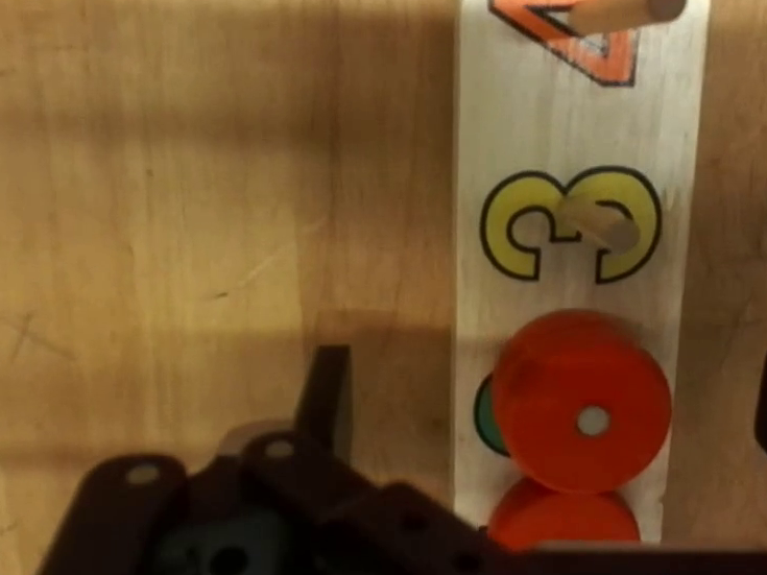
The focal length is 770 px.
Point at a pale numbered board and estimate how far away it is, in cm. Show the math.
Position in the image: (575, 105)
Edges: (456, 202), (689, 208)
Apparent size = sqrt((689 - 456)**2 + (208 - 202)**2) = 233 px
Physical size ~ 5.3 cm
Depth = focal length * physical size / apparent size = 770 * 5.3 / 233 = 17.5 cm
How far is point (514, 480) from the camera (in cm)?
18.7
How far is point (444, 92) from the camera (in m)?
0.174
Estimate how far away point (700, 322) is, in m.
0.194
